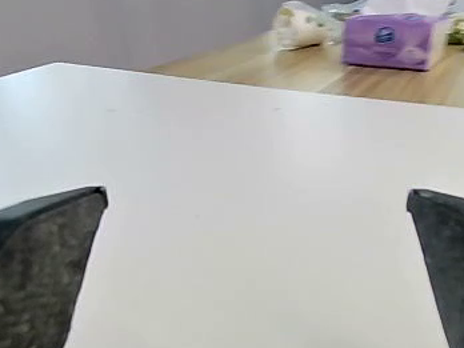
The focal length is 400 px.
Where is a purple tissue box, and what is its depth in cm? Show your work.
Location: (402, 42)
Opposite edges: (394, 66), (398, 13)
Span in pixels = √((398 − 394)² + (66 − 13)²) = 53 px
Physical span ≈ 6.8 cm
Depth = focal length × physical span ÷ span in pixels = 400 × 6.8 ÷ 53 = 51.3 cm
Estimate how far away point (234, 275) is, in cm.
18.9
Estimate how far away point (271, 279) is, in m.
0.185
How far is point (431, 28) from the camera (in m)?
0.508
